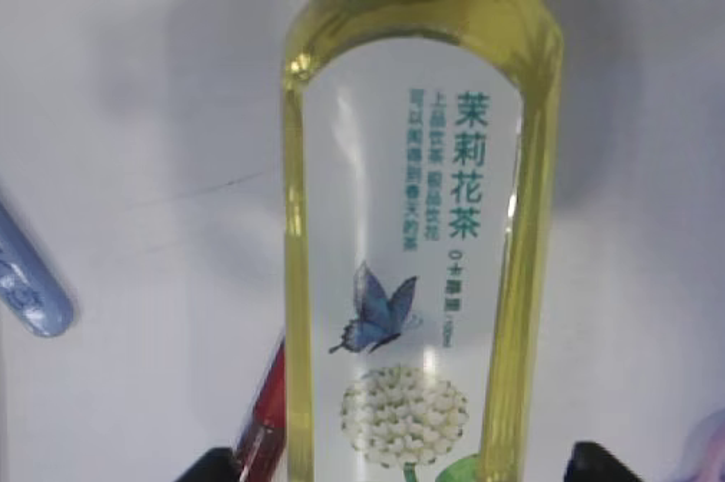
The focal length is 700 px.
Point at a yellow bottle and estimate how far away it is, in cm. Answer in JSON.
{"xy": [421, 101], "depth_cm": 13.3}
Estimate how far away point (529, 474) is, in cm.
22.8
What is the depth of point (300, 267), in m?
0.151
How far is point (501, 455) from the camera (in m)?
0.163
